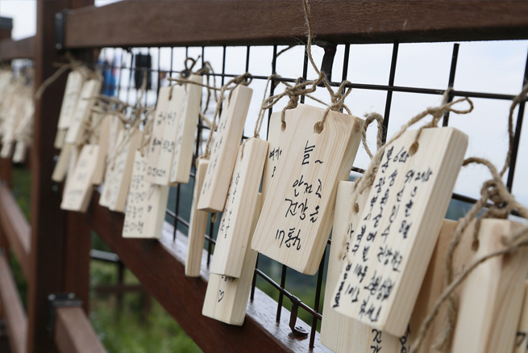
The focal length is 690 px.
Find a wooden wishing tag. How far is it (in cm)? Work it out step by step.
Position in the image: (400, 228)
Endpoints: (364, 323), (438, 128)
Apparent span = √((438 - 364)² + (323 - 128)²) = 209 px
True span ≈ 11.5 cm
Depth = focal length · true span / apparent span = 690 · 11.5 / 209 = 38.0 cm
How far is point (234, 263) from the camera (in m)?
0.509
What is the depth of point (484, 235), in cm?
36.7
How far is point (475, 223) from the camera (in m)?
0.371
